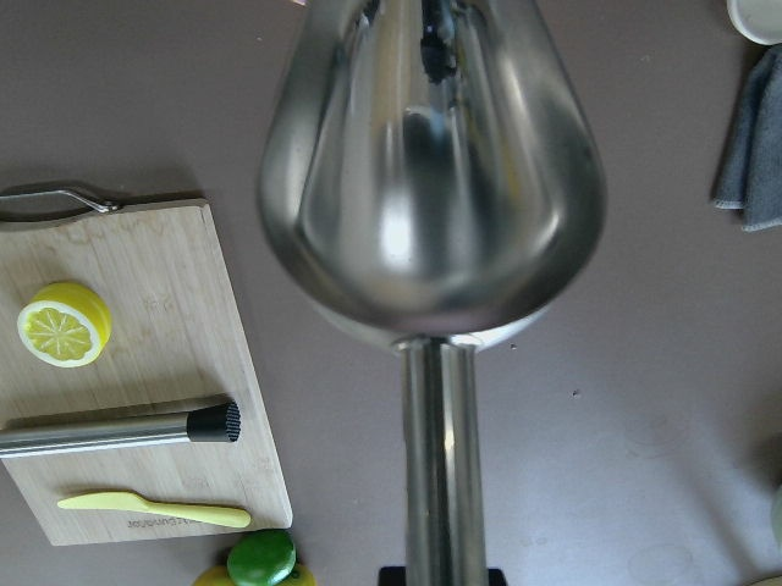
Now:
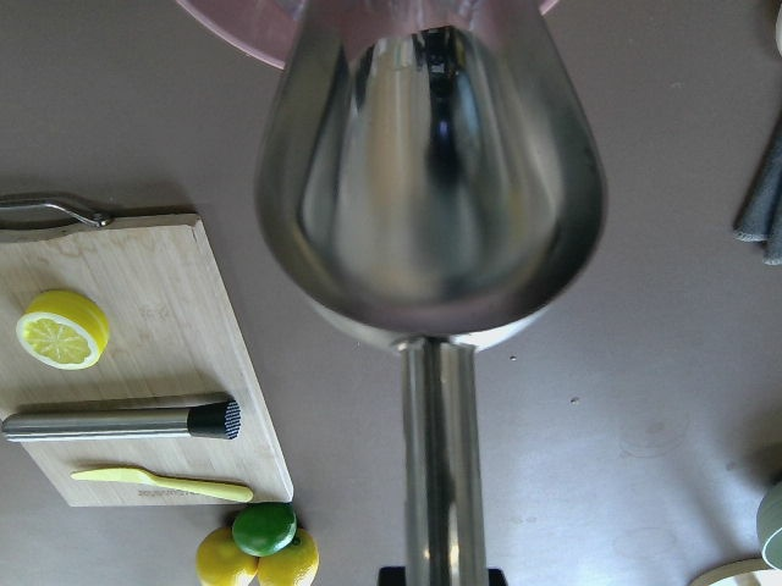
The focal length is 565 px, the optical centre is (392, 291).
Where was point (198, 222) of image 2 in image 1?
[206, 206]
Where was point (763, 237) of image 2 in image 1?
[739, 204]
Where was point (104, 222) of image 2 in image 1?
[114, 208]
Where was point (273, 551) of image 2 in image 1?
[271, 582]
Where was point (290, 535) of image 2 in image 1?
[289, 565]
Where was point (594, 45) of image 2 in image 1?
[571, 23]
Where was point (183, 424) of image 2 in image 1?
[183, 428]
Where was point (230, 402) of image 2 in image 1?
[230, 404]
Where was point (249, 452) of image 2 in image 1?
[248, 466]
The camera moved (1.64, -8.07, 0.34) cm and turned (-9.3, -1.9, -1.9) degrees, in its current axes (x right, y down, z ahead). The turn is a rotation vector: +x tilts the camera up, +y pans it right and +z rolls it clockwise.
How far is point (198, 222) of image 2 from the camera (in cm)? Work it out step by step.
Same point in image 1: (206, 206)
Lens distortion: small
With the camera's turn undone = (206, 206) rotated by (9.3, 1.9, 1.9) degrees = (224, 104)
Shift in y = 104 − 222 = -118 px
Pixels from centre = 104 − 291 = -187 px
Depth = (focal length × move down − pixels from centre × move ahead) / shift = (565 × (-8.07) − (-187) × 0.34) / (-118) = (-4559.55 − (-63.58)) / (-118) = -4495.97 / (-118) = 38.1 cm
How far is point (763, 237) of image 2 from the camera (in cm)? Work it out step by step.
Same point in image 1: (739, 204)
Lens distortion: small
With the camera's turn undone = (739, 204) rotated by (9.3, 1.9, 1.9) degrees = (784, 117)
Shift in y = 117 − 237 = -120 px
Pixels from centre = 117 − 291 = -174 px
Depth = (focal length × move down − pixels from centre × move ahead) / shift = (565 × (-8.07) − (-174) × 0.34) / (-120) = (-4559.55 − (-59.16)) / (-120) = -4500.39 / (-120) = 37.5 cm
